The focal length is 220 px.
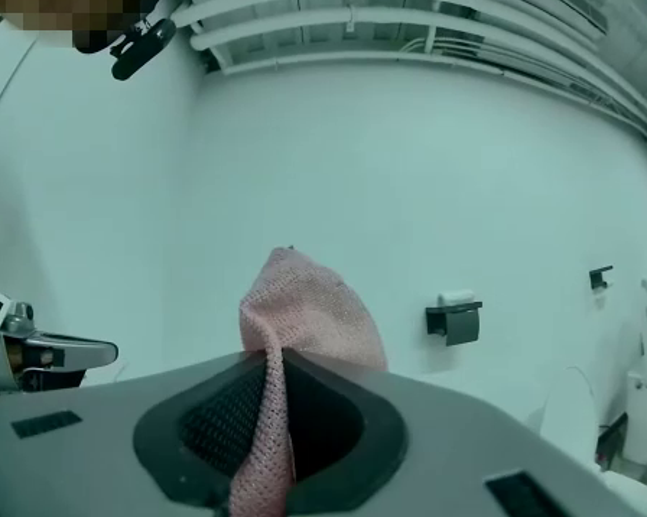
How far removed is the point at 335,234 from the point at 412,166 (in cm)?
49.4

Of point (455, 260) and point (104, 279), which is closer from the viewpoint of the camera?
point (104, 279)

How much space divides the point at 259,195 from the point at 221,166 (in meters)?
0.278

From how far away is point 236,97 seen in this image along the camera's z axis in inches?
41.24

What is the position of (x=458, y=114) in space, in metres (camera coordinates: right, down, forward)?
(0.811, -0.789, 1.050)

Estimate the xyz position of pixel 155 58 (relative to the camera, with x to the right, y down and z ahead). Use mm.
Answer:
(-751, -968, 592)

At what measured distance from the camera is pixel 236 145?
961 millimetres

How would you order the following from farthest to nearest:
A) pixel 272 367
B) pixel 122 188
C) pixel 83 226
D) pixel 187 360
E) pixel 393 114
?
pixel 393 114 > pixel 187 360 > pixel 122 188 > pixel 83 226 > pixel 272 367

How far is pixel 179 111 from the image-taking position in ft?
2.849

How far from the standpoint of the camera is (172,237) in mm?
842

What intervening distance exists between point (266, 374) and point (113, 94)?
100.4 cm

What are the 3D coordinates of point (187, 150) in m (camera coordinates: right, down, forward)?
(-0.728, -0.595, 0.952)

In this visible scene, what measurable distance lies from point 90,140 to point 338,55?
1.411 metres

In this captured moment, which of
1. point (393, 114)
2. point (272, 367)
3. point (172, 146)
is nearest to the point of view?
point (272, 367)

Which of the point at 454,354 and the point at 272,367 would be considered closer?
the point at 272,367

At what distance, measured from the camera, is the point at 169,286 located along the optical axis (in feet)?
2.597

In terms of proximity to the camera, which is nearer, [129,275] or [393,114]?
[129,275]

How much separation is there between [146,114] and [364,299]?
1.189 m

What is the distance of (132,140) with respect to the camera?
560 mm

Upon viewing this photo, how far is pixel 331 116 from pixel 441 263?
872 mm

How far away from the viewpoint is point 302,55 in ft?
3.416

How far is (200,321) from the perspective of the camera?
768mm

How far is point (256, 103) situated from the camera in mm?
1032
